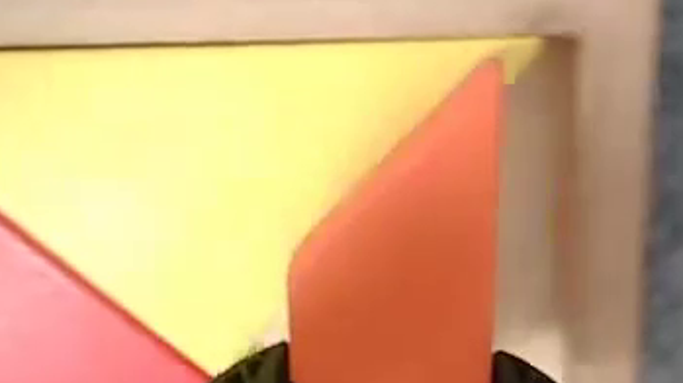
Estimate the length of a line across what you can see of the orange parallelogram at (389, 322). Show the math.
Physical size ≈ 2.7 cm
Edge pixels: (288, 318), (491, 328)
Size in the image = √((491 − 288)² + (328 − 318)²) = 203 px
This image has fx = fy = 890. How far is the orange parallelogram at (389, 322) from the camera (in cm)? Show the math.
Distance from the camera = focal length × physical size ÷ size in the image = 890 × 2.7 ÷ 203 = 11.8 cm
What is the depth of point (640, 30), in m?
0.121
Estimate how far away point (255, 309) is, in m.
0.136
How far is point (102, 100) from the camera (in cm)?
12.5
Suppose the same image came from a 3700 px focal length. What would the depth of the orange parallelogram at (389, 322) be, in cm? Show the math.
Distance from the camera = focal length × physical size ÷ size in the image = 3700 × 2.7 ÷ 203 = 49.2 cm
